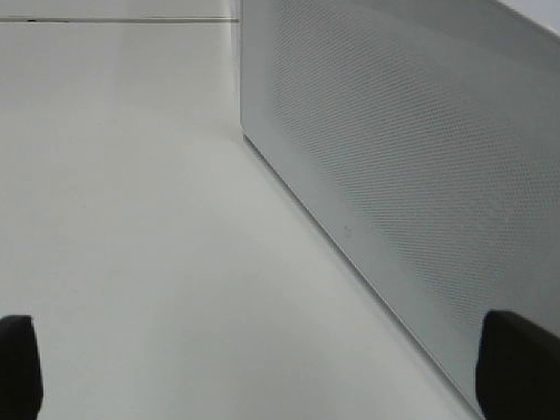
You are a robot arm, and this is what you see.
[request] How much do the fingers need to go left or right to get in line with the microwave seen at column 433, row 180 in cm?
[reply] 10.0 cm right.
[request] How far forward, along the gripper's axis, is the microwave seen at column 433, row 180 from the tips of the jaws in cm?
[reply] 19.5 cm.
